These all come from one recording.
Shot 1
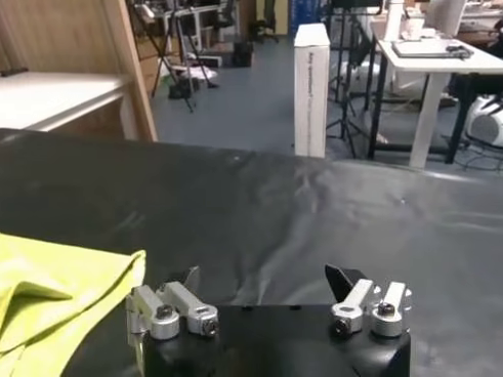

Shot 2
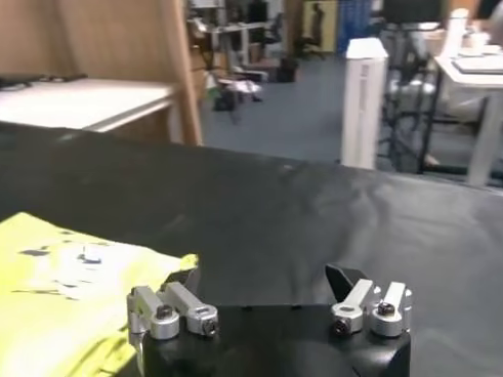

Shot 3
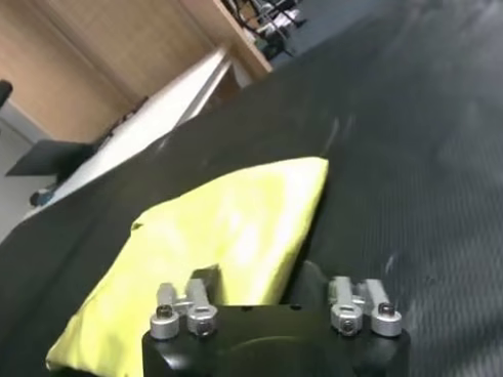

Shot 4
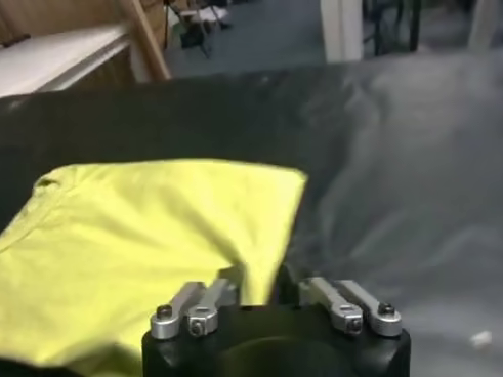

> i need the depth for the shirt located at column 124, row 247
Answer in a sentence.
The distance between the lens and the shirt located at column 124, row 247 is 0.27 metres.
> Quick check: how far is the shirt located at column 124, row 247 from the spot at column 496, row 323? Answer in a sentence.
The distance from the shirt located at column 124, row 247 to the spot at column 496, row 323 is 0.26 metres.
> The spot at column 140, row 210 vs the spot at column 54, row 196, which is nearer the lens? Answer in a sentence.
Comparing the spot at column 140, row 210 with the spot at column 54, row 196, the nearer to the camera is the spot at column 140, row 210.
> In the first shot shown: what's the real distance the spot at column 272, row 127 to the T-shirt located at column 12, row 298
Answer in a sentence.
Measured in 3D, the distance from the spot at column 272, row 127 to the T-shirt located at column 12, row 298 is 2.72 metres.
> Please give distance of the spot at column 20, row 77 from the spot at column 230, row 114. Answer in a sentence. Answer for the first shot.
A straight line from the spot at column 20, row 77 to the spot at column 230, row 114 would be 2.04 metres long.
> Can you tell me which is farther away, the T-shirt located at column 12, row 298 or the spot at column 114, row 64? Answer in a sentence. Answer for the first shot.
Depth comparison of the T-shirt located at column 12, row 298 and the spot at column 114, row 64: the farther is the spot at column 114, row 64.
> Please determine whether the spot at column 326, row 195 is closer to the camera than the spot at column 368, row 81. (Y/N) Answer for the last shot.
Y
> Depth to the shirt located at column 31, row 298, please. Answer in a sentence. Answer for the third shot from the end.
The estimated depth of the shirt located at column 31, row 298 from the camera is 0.30 metres.
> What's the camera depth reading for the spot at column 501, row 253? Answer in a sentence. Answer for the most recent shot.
The depth at the spot at column 501, row 253 is 0.22 metres.
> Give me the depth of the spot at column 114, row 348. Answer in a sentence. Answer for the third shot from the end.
The estimated depth of the spot at column 114, row 348 from the camera is 0.27 metres.
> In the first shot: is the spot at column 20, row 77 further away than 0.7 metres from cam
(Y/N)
Y
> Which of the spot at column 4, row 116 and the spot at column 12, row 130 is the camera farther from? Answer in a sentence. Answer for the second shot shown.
Ranking the spot at column 4, row 116 and the spot at column 12, row 130 by depth, the farther comes out as the spot at column 4, row 116.
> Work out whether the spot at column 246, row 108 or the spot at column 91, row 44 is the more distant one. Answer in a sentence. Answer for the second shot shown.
Of the spot at column 246, row 108 and the spot at column 91, row 44, the one with the larger depth is the spot at column 246, row 108.
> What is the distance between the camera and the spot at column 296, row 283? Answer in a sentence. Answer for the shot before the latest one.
Measured from the camera, the spot at column 296, row 283 is 0.22 metres away.
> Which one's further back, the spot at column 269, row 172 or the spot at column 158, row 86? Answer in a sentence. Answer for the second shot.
Seen from the camera, of the spot at column 269, row 172 and the spot at column 158, row 86 the further one is the spot at column 158, row 86.
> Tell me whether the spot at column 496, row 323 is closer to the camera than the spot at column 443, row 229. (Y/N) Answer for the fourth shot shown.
Y
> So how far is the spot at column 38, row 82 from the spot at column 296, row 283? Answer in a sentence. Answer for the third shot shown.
The spot at column 38, row 82 and the spot at column 296, row 283 sit about 2.13 metres from each other.
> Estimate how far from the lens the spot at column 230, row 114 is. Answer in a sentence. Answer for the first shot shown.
The z-distance from the camera to the spot at column 230, row 114 is 3.27 metres.
